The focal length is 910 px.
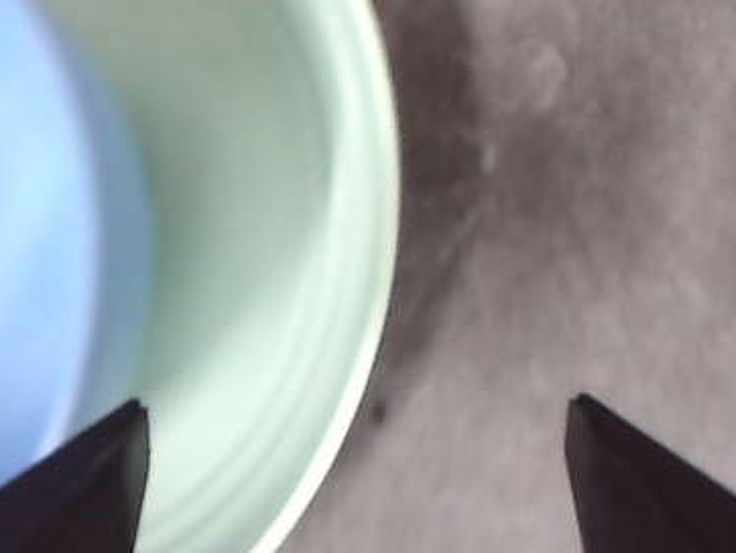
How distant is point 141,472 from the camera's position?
12.1 cm

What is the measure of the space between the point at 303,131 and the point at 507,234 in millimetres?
47

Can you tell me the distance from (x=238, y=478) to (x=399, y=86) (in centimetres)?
8.7

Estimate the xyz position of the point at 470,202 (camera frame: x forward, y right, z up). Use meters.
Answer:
(0.186, 0.021, 0.015)

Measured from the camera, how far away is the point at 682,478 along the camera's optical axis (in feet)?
0.326

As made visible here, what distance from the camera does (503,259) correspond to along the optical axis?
0.184m

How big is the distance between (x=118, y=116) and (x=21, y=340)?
0.056 m

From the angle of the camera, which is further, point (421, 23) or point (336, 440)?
point (421, 23)

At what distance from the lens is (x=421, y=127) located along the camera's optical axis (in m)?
0.189

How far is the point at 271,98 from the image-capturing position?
0.192 m

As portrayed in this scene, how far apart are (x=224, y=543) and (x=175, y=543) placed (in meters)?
0.016

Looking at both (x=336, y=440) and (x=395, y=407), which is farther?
(x=395, y=407)

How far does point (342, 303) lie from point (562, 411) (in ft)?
0.157

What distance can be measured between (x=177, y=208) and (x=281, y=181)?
26 millimetres

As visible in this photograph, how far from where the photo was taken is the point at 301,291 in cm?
18.8

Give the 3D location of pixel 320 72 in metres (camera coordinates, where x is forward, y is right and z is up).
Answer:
(0.182, -0.010, 0.041)

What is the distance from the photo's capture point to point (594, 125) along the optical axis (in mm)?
180

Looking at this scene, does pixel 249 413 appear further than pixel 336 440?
Yes

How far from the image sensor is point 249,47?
7.68 inches

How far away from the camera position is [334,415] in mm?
168

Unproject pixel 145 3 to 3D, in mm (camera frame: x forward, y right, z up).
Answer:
(204, -51, 62)
